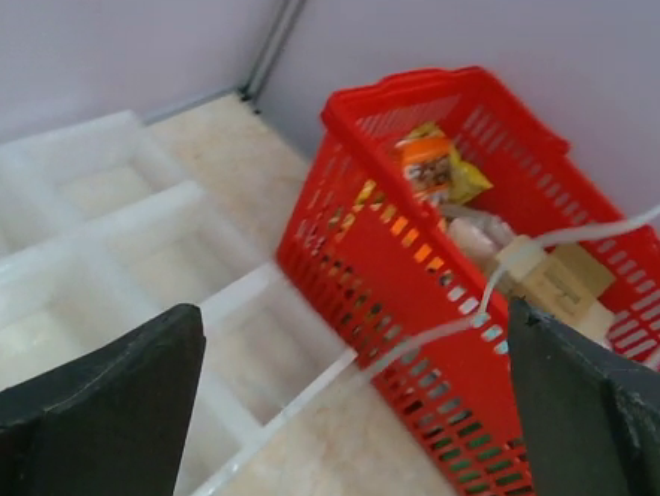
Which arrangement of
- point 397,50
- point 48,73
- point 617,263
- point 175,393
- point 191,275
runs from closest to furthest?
1. point 175,393
2. point 48,73
3. point 191,275
4. point 617,263
5. point 397,50

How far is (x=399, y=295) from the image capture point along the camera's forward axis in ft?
1.897

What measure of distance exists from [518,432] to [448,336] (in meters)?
0.107

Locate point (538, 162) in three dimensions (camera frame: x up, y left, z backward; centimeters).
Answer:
(10.9, -26.6, -73.3)

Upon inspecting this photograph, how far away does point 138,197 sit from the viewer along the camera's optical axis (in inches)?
26.67

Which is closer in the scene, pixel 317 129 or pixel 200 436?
pixel 200 436

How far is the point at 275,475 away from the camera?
556 millimetres

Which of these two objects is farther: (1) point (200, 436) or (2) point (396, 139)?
(2) point (396, 139)

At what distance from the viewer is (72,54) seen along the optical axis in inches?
22.99

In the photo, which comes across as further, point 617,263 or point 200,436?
point 617,263

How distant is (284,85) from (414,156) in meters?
0.302

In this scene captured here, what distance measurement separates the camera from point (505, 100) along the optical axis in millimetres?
733

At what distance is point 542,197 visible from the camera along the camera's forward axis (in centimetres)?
74.2

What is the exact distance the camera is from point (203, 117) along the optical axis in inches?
32.27

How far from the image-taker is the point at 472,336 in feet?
1.731

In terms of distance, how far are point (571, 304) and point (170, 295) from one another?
449 millimetres

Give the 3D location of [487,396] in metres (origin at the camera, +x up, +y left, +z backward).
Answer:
(-0.140, -0.148, -0.544)

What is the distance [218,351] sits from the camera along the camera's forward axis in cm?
60.5

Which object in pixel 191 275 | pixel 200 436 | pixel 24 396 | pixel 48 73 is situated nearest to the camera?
pixel 24 396

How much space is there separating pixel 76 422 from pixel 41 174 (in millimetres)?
528

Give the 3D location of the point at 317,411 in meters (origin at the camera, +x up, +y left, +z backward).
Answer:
(-0.173, 0.013, -0.618)

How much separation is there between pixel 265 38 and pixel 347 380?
1.707 feet

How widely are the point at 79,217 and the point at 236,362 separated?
0.685ft
